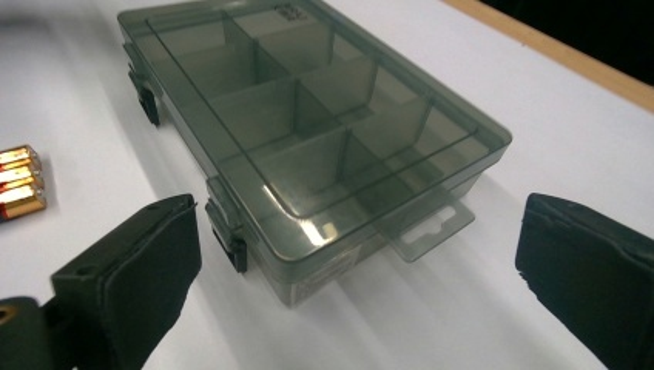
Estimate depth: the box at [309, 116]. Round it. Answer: It's 7 inches away.
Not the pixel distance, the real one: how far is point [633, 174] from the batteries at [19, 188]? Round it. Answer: Looks like 14 inches.
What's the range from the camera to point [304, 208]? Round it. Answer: The camera is 5 inches from point [304, 208].
